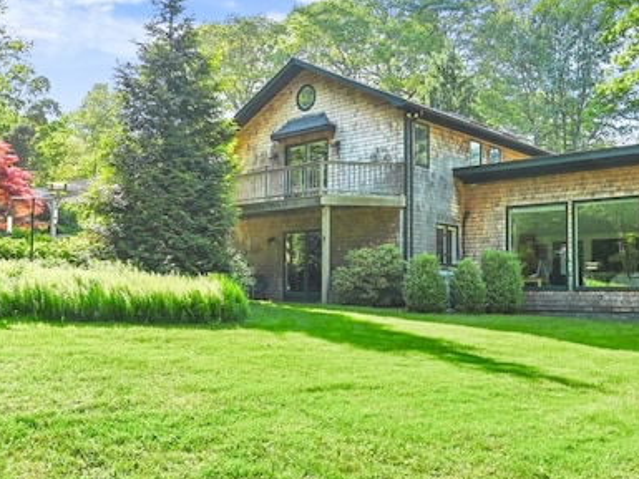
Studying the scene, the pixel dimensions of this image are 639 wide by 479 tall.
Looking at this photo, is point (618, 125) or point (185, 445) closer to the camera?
point (185, 445)

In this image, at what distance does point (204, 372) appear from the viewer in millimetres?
4674

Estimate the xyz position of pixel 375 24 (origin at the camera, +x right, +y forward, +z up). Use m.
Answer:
(2.78, 30.86, 10.71)

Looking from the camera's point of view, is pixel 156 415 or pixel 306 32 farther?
pixel 306 32

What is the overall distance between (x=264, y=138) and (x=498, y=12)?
19.9 metres

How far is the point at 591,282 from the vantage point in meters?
13.4

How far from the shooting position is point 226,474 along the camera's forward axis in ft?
9.37

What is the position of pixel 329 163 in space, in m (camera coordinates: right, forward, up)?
(0.23, 14.81, 1.84)

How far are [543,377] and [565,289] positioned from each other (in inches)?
348

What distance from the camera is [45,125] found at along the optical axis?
32.3 meters

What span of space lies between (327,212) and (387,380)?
9.97 meters

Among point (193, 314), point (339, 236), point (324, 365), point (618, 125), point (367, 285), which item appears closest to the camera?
point (324, 365)

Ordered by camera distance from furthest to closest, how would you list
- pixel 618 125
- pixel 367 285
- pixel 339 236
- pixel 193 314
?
pixel 618 125
pixel 339 236
pixel 367 285
pixel 193 314

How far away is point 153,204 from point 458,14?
85.8 feet

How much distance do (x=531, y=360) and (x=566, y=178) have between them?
8.54 metres

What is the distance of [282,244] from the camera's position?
1763 cm

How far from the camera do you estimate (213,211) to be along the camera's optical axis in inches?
450

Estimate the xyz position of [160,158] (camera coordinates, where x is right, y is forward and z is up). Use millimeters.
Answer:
(-2983, 11305, 1511)

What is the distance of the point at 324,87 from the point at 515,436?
14.7 metres

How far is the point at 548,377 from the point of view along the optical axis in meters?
5.54

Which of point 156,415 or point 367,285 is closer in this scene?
point 156,415

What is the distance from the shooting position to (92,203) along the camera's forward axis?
36.5 ft

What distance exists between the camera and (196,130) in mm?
11709
